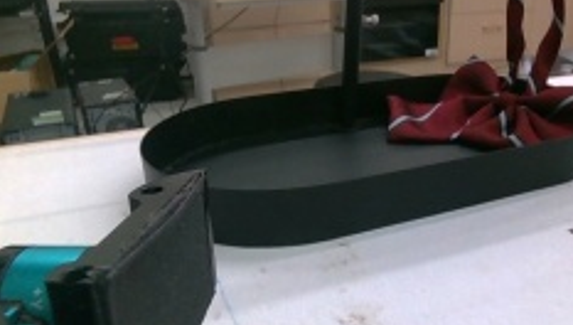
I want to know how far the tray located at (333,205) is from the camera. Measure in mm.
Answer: 256 millimetres
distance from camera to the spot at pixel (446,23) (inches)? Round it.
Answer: 96 inches
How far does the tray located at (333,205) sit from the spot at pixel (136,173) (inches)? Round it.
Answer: 6 inches
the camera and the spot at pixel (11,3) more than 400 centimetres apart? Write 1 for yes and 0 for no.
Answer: 0
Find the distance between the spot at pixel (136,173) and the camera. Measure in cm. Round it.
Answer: 36 centimetres
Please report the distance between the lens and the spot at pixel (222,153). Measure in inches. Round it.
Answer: 15 inches
